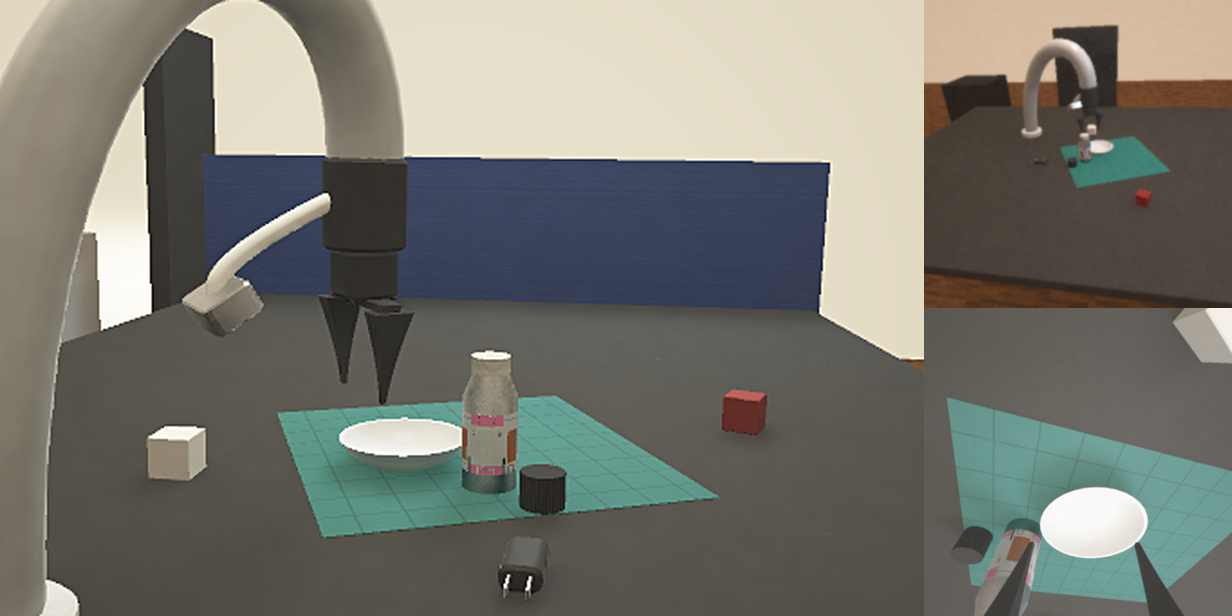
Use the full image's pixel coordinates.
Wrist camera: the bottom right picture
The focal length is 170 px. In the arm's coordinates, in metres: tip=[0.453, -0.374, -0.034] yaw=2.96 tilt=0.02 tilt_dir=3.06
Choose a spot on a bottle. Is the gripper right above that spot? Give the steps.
Bottle: pixel (1007, 561)
Spot straight below the gripper: (1083, 490)
Error right in the picture ≈ -0.069 m
Error up in the picture ≈ -0.053 m
Picture right, in the arm's axes = (cos(yaw), sin(yaw)) = (cos(2.96), sin(2.96)) = (-0.984, 0.181)
Picture up, in the arm's axes = (-sin(yaw), cos(yaw)) = (-0.181, -0.984)
Move = error right × picture right + error up × picture up = -0.069 × (-0.984, 0.181) + (-0.053) × (-0.181, -0.984) = (0.077, 0.040) m
Goal = tip + move = (0.453, -0.374) + (0.077, 0.040) = (0.530, -0.334) m
Distance to move = √(0.077² + 0.040²) = 0.087 m
Lined up (within 0.02 m)? 0.087 ≥ 0.02, so no
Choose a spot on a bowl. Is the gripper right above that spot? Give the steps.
Bowl: pixel (1093, 522)
Spot straight below the gripper: (1083, 490)
Error right in the picture ≈ 0.012 m
Error up in the picture ≈ -0.059 m
Picture right, in the arm's axes = (cos(yaw), sin(yaw)) = (cos(2.96), sin(2.96)) = (-0.984, 0.181)
Picture up, in the arm's axes = (-sin(yaw), cos(yaw)) = (-0.181, -0.984)
Move = error right × picture right + error up × picture up = 0.012 × (-0.984, 0.181) + (-0.059) × (-0.181, -0.984) = (-0.001, 0.060) m
Goal = tip + move = (0.453, -0.374) + (-0.001, 0.060) = (0.452, -0.314) m
Distance to move = √((-0.001)² + 0.060²) = 0.060 m
Lined up (within 0.02 m)? 0.060 ≥ 0.02, so no
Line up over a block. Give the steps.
Block: pixel (1227, 330)
Spot straight below the gripper: (1083, 490)
Error right in the picture ≈ 0.070 m
Error up in the picture ≈ 0.115 m
Picture right, in the arm's axes = (cos(yaw), sin(yaw)) = (cos(2.96), sin(2.96)) = (-0.984, 0.181)
Picture up, in the arm's axes = (-sin(yaw), cos(yaw)) = (-0.181, -0.984)
Move = error right × picture right + error up × picture up = 0.070 × (-0.984, 0.181) + 0.115 × (-0.181, -0.984) = (-0.090, -0.100) m
Goal = tip + move = (0.453, -0.374) + (-0.090, -0.100) = (0.363, -0.474) m
Distance to move = √((-0.090)² + (-0.100)²) = 0.135 m
Lined up to begin with (within 0.02 m)? 0.135 ≥ 0.02, so no
